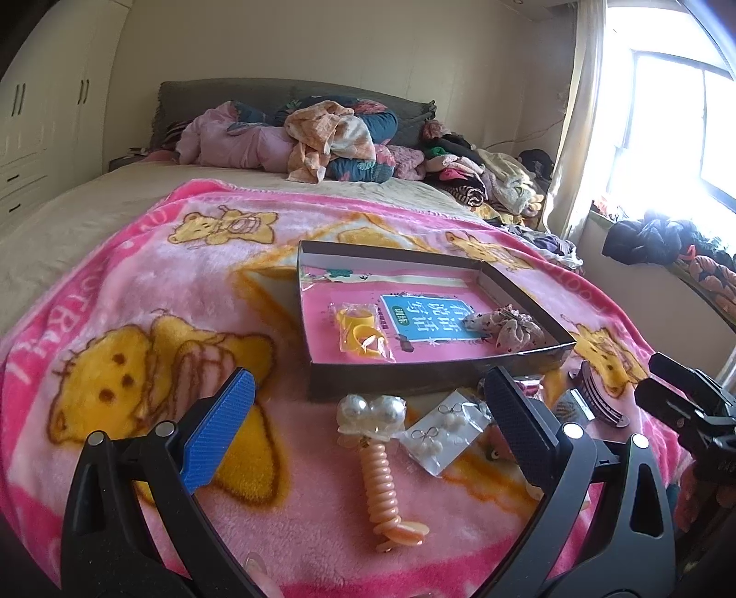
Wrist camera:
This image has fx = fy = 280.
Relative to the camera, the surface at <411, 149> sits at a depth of 1.742 m.
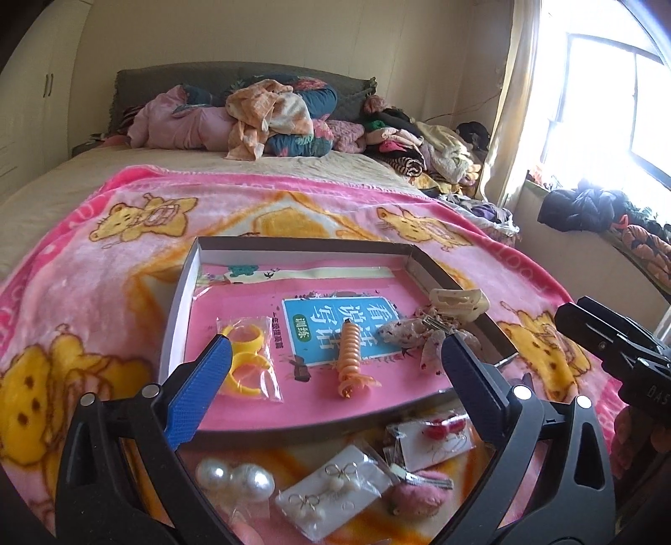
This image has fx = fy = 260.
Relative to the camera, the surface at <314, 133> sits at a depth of 1.078 m.
